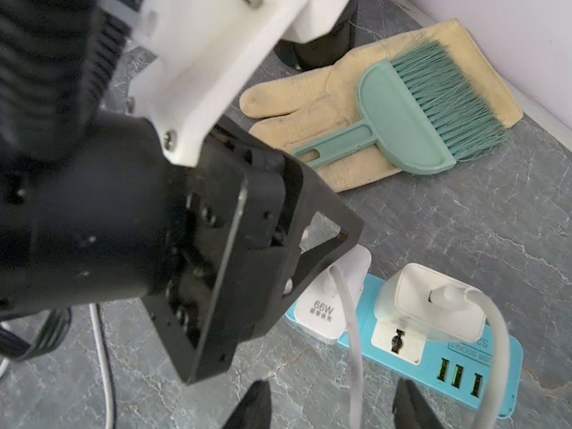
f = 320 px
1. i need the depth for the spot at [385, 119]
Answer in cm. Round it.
28 centimetres
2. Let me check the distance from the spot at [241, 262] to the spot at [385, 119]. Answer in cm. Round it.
24 centimetres
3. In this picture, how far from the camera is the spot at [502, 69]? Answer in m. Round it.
0.31 metres
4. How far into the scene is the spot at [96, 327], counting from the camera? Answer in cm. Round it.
26 centimetres
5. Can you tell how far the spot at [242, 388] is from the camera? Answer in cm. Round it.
23 centimetres
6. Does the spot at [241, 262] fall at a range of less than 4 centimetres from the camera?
no
